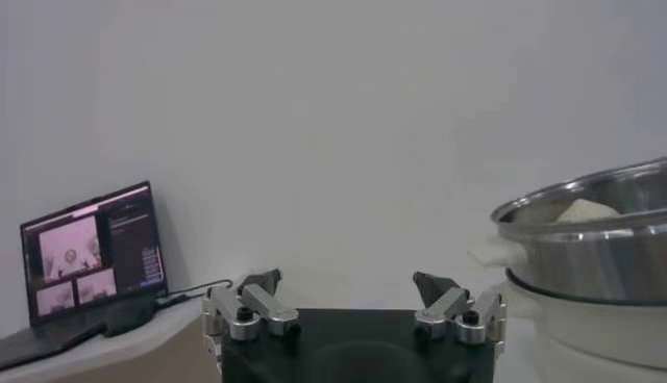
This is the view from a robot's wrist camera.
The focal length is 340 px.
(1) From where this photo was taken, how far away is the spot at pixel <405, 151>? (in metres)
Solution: 0.694
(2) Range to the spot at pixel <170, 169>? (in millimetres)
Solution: 786
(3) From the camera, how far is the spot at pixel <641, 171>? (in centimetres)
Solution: 45.8
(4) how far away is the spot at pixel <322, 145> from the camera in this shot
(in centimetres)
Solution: 72.3
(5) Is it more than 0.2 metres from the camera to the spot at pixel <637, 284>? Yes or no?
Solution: Yes
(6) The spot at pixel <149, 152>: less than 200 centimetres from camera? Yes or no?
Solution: Yes
